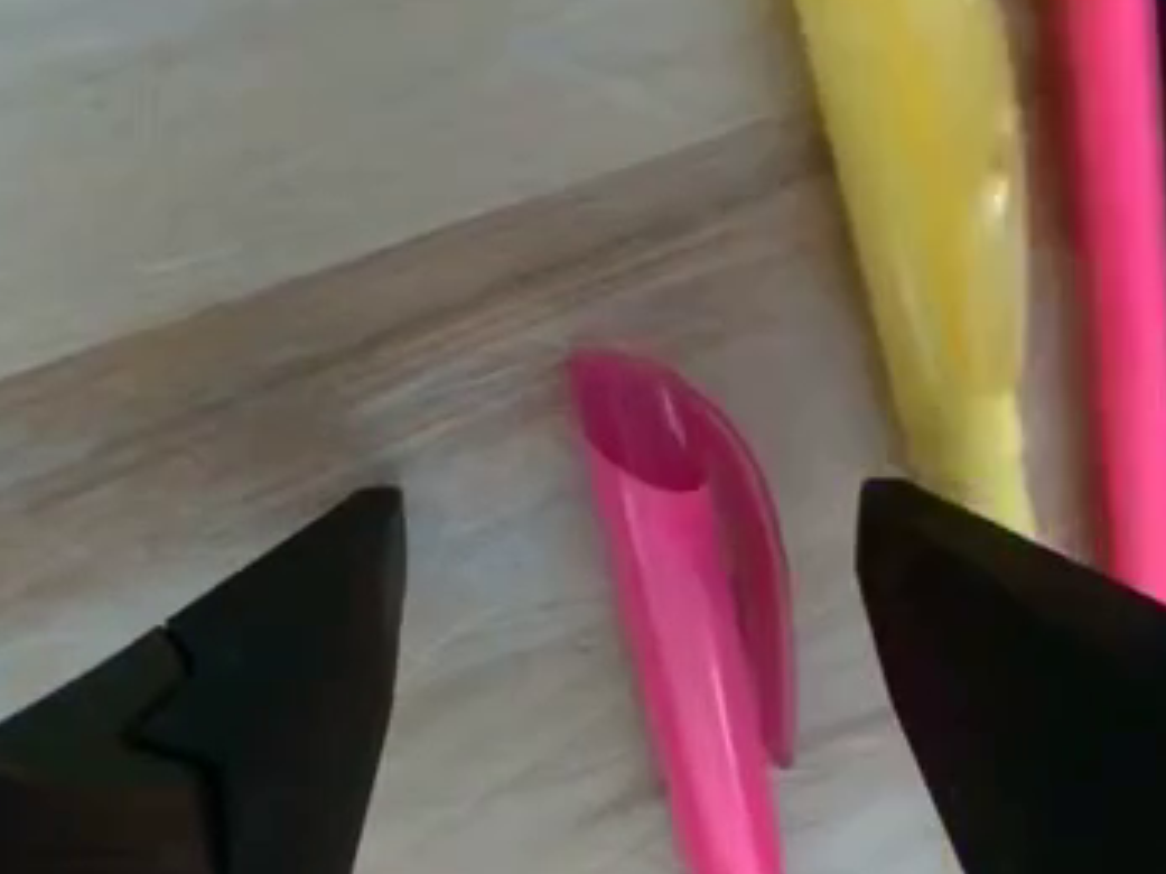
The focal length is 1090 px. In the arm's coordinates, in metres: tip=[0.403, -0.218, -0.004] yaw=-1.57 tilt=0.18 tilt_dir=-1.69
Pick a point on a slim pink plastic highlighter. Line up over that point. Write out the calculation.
Slim pink plastic highlighter: pixel (687, 593)
Where the gripper would land: (621, 520)
Gap right in the picture ~ 0.004 m
Gap up in the picture ~ -0.004 m
Picture right, in the arm's axes = (cos(yaw), sin(yaw)) = (cos(-1.57), sin(-1.57)) = (0.001, -1.000)
Picture up, in the arm's axes = (-sin(yaw), cos(yaw)) = (1.000, 0.001)
Move = gap right * picture right + gap up * picture up = 0.004 * (0.001, -1.000) + (-0.004) * (1.000, 0.001) = (-0.004, -0.004) m
Target = tip + move = (0.403, -0.218) + (-0.004, -0.004) = (0.399, -0.222) m
Length of the move = sqrt((-0.004)**2 + (-0.004)**2) = 0.006 m
Already lined up (within 0.02 m)? 0.006 < 0.02, so yes
